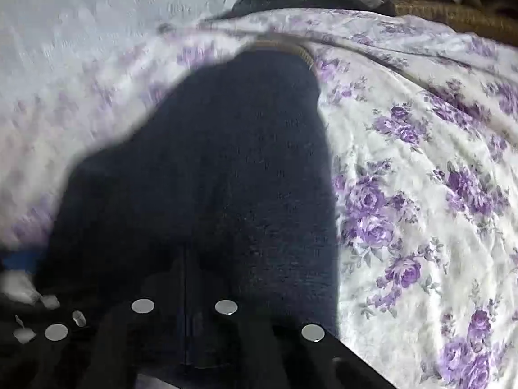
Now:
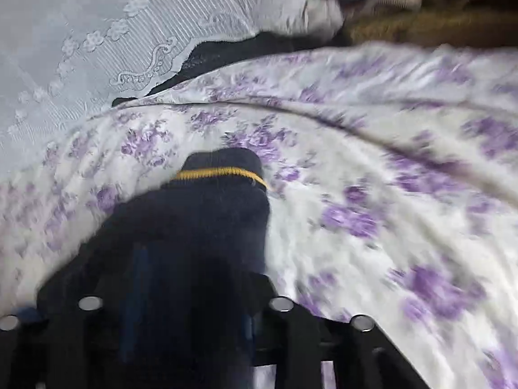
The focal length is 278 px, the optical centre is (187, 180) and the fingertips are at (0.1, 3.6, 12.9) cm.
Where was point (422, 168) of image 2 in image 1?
[452, 107]
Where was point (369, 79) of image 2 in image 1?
[411, 37]
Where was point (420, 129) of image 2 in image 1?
[453, 77]
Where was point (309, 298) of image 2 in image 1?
[369, 178]
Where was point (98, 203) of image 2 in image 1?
[151, 95]
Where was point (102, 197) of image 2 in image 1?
[156, 91]
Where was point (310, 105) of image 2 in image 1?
[361, 45]
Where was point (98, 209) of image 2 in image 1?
[151, 100]
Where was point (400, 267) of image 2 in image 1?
[439, 168]
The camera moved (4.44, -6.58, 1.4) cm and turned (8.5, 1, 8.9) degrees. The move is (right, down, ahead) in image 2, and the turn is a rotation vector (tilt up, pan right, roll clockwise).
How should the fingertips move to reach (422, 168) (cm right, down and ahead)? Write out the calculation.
Match in image 1: (452, 107)
Lens distortion: too large to triangulate
Depth ≈ 14.7 cm
Right of the camera ≈ 17.0 cm
Down from the camera ≈ -0.9 cm
From the fingertips = (right, down, depth) − fingertips = (17.0, -0.9, 14.7) − (0.1, 3.6, 12.9) = (16.9, -4.5, 1.8) cm
Between the fingers? no
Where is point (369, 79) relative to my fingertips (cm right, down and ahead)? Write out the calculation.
Match in image 1: (411, 37)
Lens distortion: too large to triangulate
Depth ≈ 21.3 cm
Right of the camera ≈ 17.5 cm
Down from the camera ≈ -9.7 cm
From the fingertips = (right, down, depth) − fingertips = (17.5, -9.7, 21.3) − (0.1, 3.6, 12.9) = (17.4, -13.3, 8.4) cm
Between the fingers? no
